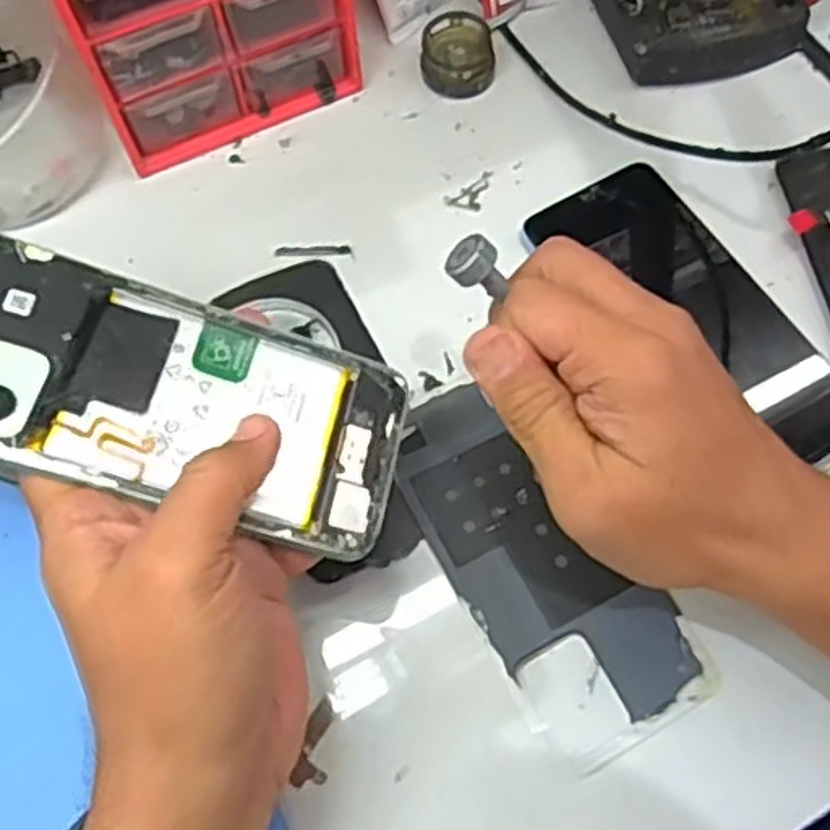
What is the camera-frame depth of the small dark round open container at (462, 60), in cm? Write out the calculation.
Edge pixels: (457, 9), (457, 99)
Actual size across the line of sight ~ 4.7 cm
Size in pixels = 99 - 9 = 90 px
Focal length ~ 920 px
Distance = focal length * actual size / size in pixels = 920 * 4.7 / 90 = 48.0 cm
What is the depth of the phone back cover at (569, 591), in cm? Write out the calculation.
Edge pixels: (444, 393), (643, 740)
Actual size across the line of sight ~ 16.1 cm
Size in pixels = sqrt((643 - 444)**2 + (740 - 393)**2) = 400 px
Distance = focal length * actual size / size in pixels = 920 * 16.1 / 400 = 37.0 cm
